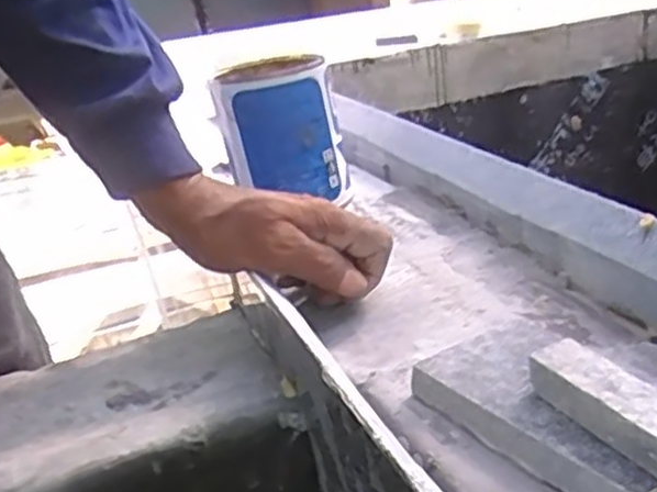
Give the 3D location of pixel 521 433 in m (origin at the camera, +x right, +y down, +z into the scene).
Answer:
(0.085, 0.083, 0.321)

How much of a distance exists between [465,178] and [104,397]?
0.323 meters

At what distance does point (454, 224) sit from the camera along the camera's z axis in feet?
2.000

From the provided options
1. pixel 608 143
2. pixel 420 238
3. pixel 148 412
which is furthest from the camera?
pixel 608 143

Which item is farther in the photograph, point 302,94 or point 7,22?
point 302,94

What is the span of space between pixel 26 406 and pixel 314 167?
0.306m

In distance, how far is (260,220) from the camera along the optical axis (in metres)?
0.452

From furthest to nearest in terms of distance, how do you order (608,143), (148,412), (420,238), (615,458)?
(608,143), (420,238), (148,412), (615,458)

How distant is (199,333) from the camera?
1.657 feet

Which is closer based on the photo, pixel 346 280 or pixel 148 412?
pixel 148 412

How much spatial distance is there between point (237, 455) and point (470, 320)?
0.537 ft

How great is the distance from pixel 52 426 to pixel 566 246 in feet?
1.075

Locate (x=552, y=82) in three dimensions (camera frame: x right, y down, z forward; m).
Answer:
(0.493, -0.359, 1.662)

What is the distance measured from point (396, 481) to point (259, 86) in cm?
44.7

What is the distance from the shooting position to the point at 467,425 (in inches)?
13.95

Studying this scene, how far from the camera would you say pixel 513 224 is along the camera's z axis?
548 millimetres

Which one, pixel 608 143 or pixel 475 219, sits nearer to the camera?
pixel 475 219

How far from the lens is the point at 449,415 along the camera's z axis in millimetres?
366

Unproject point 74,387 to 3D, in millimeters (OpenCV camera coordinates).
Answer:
(-149, 86, 474)

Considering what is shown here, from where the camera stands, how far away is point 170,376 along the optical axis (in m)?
0.462

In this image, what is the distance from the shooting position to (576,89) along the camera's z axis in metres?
1.716

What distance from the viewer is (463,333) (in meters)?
0.454

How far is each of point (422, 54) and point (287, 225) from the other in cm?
119.8
